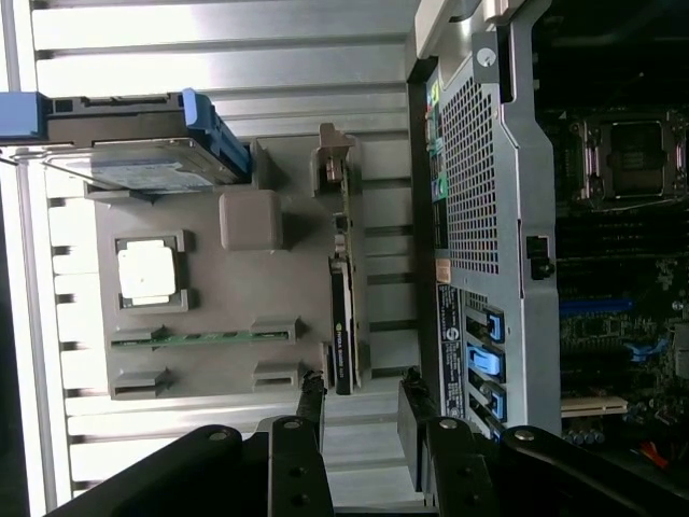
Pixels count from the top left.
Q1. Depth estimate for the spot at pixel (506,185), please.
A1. 19.9 cm

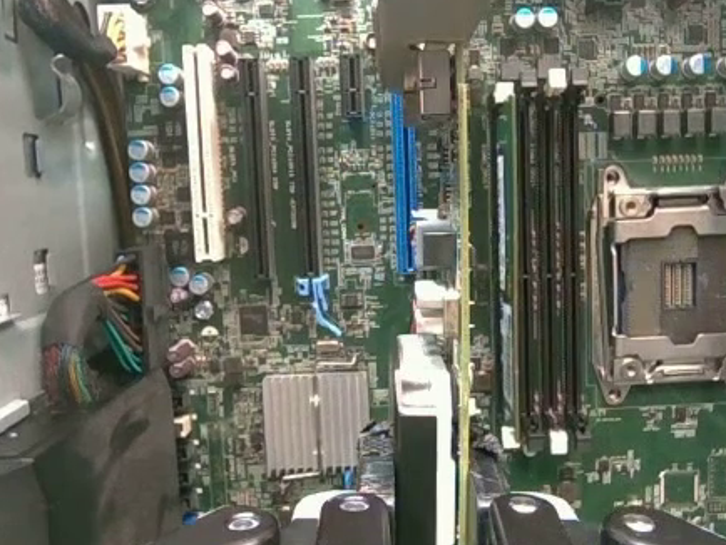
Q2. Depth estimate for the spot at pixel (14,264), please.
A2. 20.8 cm

